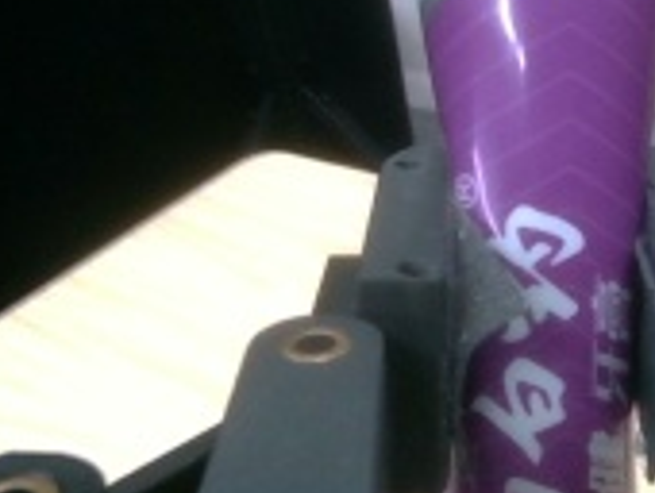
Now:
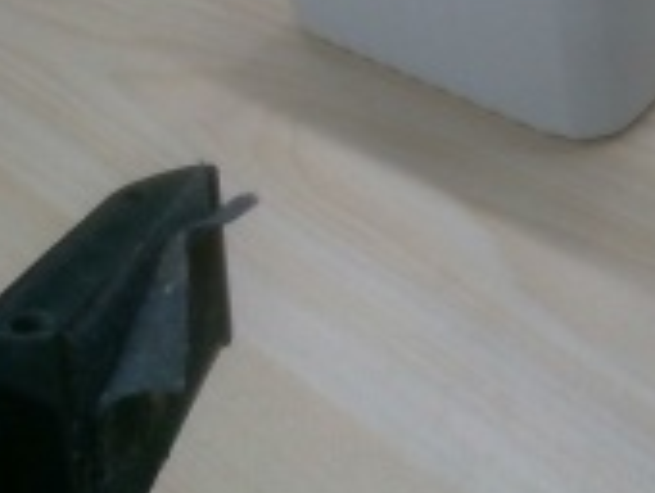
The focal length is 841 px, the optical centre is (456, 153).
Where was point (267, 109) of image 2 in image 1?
out of view
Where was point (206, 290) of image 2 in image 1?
on the gripper
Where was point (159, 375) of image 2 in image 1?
on the gripper
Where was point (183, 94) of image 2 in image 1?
out of view
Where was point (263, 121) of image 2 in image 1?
out of view
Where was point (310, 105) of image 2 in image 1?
out of view
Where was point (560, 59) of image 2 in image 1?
out of view
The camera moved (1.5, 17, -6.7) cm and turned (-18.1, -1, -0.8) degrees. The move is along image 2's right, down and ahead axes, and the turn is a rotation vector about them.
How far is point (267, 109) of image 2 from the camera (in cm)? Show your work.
Same point in image 1: out of view, so can't triangulate
Estimated depth ≈ 28.9 cm
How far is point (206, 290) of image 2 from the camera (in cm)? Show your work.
Same point in image 1: it moves with the camera, so can't triangulate
Estimated depth ≈ 9.3 cm
